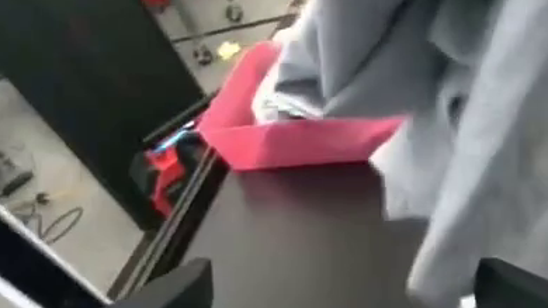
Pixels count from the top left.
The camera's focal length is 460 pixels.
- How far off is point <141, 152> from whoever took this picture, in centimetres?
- I'd say 164.2cm.
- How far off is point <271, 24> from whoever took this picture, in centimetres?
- I'd say 313.0cm.
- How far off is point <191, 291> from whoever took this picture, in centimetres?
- I'd say 8.9cm.
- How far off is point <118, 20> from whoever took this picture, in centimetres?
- I'd say 166.9cm.
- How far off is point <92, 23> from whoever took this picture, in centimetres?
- I'd say 159.7cm.
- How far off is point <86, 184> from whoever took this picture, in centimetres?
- I'd say 250.4cm.
